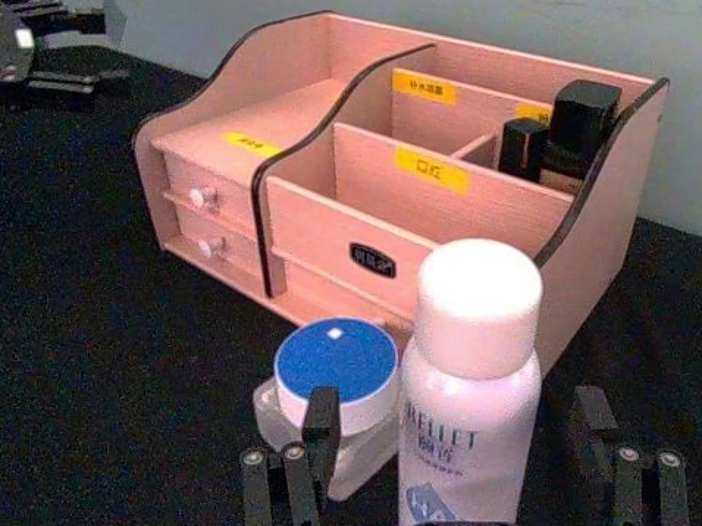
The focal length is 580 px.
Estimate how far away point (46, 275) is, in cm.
38.6
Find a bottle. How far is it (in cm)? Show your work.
Pixel: (470, 372)
Edge pixels: (401, 382), (539, 386)
Size in pixels = √((539 − 401)² + (386 − 382)²) = 138 px
Physical size ≈ 4.1 cm
Depth = focal length × physical size ÷ size in pixels = 580 × 4.1 ÷ 138 = 17.2 cm
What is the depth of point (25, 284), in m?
0.378
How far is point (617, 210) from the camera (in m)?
0.339
